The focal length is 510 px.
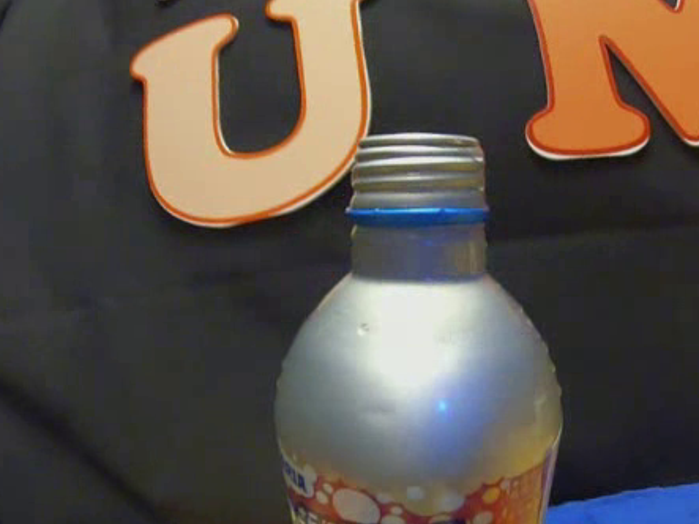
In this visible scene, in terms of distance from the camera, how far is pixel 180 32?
0.473 meters

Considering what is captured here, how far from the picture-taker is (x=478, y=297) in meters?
0.090

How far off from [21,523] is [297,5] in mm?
718

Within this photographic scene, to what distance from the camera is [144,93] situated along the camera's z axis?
18.64 inches

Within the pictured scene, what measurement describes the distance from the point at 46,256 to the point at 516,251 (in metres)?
0.471

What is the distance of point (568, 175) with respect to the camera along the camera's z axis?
1.267ft

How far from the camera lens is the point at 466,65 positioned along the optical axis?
16.20 inches

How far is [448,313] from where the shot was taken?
0.286 ft

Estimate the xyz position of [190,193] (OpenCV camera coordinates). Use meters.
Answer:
(-0.149, -0.076, 0.455)

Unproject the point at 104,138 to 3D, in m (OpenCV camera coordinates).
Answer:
(-0.258, -0.157, 0.478)

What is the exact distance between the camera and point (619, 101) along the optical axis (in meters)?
0.375

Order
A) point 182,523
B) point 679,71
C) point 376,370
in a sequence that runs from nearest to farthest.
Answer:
1. point 376,370
2. point 679,71
3. point 182,523

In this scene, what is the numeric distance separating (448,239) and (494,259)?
32.2 centimetres

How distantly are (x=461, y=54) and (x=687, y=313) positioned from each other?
32.5 cm

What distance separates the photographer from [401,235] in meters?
0.090

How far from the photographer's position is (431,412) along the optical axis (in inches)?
3.08

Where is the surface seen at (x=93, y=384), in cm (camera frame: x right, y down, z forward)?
(-27.0, 13.1, 46.4)

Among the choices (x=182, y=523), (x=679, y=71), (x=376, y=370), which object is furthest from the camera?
(x=182, y=523)

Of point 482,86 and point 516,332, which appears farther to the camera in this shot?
point 482,86

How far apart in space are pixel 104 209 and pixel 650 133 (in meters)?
0.514

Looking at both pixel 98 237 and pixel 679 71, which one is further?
pixel 98 237

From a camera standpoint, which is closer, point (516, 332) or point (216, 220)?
point (516, 332)

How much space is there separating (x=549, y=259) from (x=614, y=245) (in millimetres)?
58
